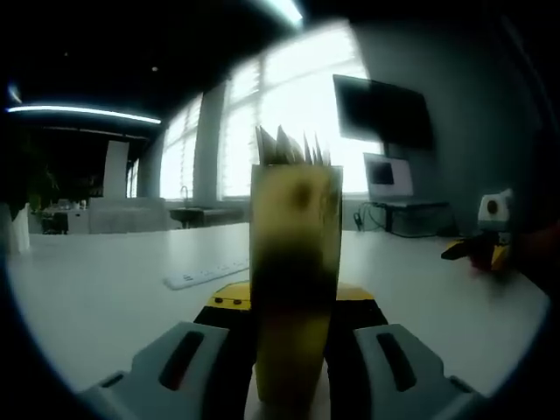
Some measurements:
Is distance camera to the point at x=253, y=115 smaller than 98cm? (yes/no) No
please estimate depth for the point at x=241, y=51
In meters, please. Approximately 2.069m.
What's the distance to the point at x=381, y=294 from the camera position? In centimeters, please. 22.4cm or so.
